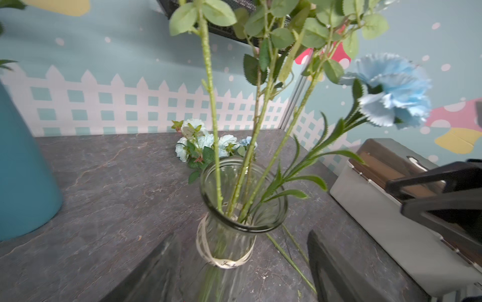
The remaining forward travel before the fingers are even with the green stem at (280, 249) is 17.4 centimeters.
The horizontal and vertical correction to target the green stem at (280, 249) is 8.2 centimeters to the right and 26.8 centimeters down.
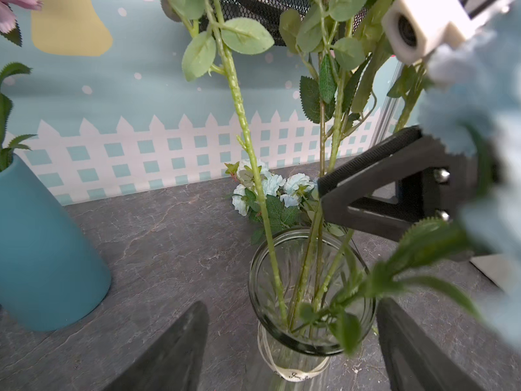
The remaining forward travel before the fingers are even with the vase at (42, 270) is 12.1 centimeters.
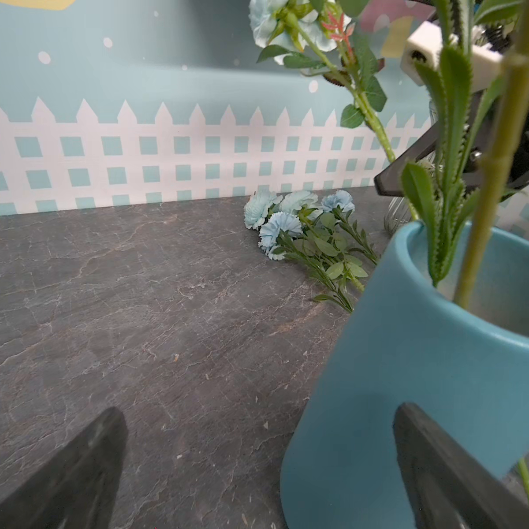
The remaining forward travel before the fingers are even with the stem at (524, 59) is 1.1 centimeters.
